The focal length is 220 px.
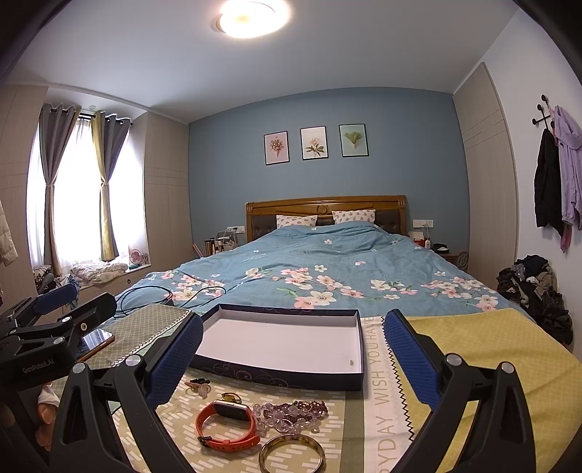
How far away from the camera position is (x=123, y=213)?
7.044 feet

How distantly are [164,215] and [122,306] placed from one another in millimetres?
2001

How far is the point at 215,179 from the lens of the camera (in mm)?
2725

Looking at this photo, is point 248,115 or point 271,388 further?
point 248,115

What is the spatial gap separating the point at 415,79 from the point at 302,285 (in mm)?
2612

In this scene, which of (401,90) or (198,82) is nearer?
(198,82)

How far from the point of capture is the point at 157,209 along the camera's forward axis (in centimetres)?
231.5

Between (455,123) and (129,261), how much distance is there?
4243mm

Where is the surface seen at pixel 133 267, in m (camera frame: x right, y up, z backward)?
(-1.790, -0.180, -2.055)

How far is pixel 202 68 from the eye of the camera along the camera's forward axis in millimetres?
1485

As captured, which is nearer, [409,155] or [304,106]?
[409,155]

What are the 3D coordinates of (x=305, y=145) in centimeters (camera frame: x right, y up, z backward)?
(15.1, 122.0, -235.3)

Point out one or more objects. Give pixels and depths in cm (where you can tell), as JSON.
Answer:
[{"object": "orange watch", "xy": [227, 425], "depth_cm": 18.5}, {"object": "gold bangle", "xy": [292, 454]}, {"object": "phone", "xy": [96, 340]}, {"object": "bead bracelet", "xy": [291, 413]}, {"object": "small hair clip", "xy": [198, 385], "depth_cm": 23.9}, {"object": "open dark-blue box", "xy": [283, 376], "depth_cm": 25.1}]

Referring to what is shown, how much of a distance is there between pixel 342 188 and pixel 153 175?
87.62 inches

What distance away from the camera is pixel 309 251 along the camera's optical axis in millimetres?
1443

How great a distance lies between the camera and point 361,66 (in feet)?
5.254

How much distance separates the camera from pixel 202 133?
266.6 cm

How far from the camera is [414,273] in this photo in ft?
3.142
